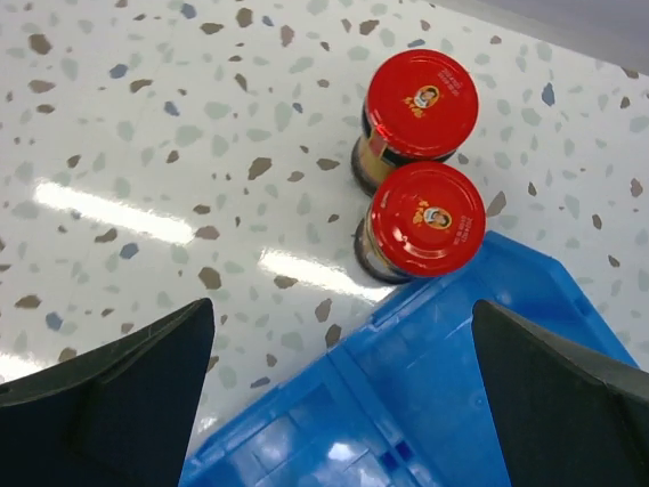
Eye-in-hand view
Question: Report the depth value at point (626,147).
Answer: 0.398 metres

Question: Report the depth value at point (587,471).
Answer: 0.074 metres

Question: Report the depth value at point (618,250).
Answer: 0.386 metres

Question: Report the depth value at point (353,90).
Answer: 0.400 metres

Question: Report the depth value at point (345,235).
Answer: 0.384 metres

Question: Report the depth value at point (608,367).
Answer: 0.084 metres

